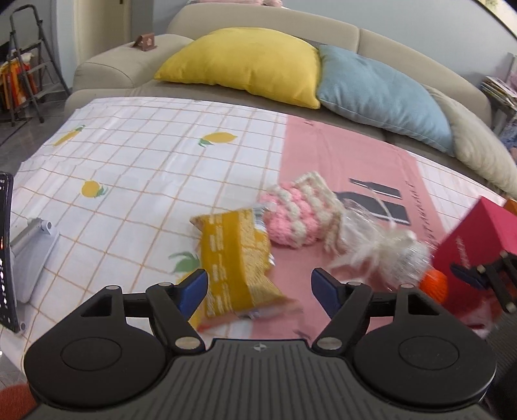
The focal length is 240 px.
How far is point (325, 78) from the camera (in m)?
0.49
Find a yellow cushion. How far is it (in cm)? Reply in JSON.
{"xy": [249, 61], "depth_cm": 48.2}
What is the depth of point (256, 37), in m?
0.56
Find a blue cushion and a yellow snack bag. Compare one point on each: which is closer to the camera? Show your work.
Blue cushion: pixel (381, 94), depth ≈ 47.5 cm
Yellow snack bag: pixel (236, 262), depth ≈ 18.9 cm
Depths: 18.9 < 47.5
Closer to the camera: yellow snack bag
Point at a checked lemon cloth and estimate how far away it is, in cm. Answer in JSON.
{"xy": [145, 155], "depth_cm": 33.5}
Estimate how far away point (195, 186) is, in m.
0.30
